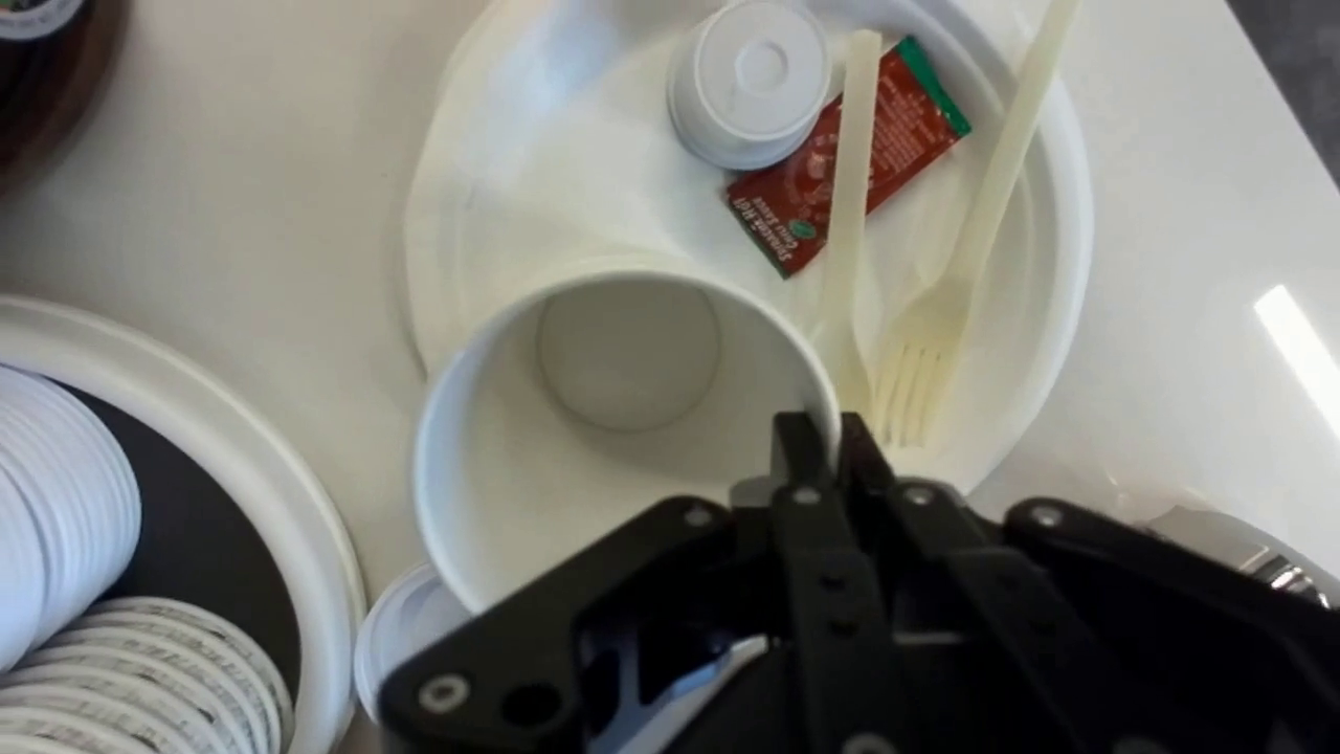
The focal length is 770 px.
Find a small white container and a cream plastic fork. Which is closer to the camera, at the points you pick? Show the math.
Small white container: at (746, 87), depth ≈ 23.2 cm
Cream plastic fork: at (923, 336), depth ≈ 26.7 cm
Depths: 23.2 < 26.7
Closer: small white container
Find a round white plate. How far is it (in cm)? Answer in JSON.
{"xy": [560, 176], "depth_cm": 25.0}
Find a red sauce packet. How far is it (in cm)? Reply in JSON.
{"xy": [779, 197], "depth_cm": 25.4}
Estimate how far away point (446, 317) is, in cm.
24.8
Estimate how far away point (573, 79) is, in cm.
23.5
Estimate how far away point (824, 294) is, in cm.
26.2
